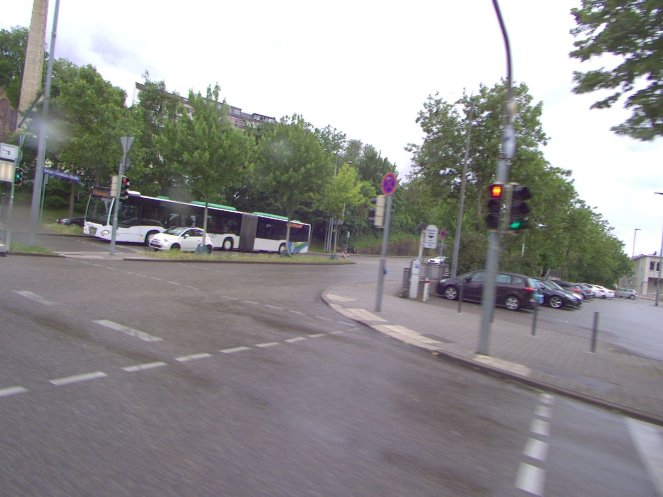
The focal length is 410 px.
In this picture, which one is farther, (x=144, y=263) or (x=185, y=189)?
(x=185, y=189)

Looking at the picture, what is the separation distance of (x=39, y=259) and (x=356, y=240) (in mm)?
56498

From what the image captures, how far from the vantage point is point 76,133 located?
2513 centimetres

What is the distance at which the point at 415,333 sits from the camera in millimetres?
9079

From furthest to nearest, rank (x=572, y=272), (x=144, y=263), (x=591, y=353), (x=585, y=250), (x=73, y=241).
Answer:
1. (x=572, y=272)
2. (x=585, y=250)
3. (x=73, y=241)
4. (x=144, y=263)
5. (x=591, y=353)

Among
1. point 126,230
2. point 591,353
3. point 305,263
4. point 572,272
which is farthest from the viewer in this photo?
point 572,272

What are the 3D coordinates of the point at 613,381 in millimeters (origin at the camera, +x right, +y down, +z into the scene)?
(4830, 2188, 6825)

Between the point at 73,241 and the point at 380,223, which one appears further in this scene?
the point at 73,241

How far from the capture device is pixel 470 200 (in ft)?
89.6

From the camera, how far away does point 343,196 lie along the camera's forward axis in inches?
1215

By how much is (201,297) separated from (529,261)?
34228mm

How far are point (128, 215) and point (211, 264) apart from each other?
7401mm

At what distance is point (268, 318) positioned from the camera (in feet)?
28.3

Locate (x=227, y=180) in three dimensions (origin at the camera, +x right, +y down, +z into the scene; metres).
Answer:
(-5.26, -3.29, 21.00)

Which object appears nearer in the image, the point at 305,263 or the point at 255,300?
the point at 255,300

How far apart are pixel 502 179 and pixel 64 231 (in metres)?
24.4

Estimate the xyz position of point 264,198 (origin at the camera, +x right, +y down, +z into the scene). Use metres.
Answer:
(-6.99, -5.03, 42.99)

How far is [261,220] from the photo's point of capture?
104 feet

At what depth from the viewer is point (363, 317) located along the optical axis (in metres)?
10.1

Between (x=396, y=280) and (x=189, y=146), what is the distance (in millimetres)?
12537

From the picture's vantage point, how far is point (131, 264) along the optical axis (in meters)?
15.5

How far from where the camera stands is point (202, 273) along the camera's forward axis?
1523 centimetres

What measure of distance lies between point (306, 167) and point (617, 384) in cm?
2227
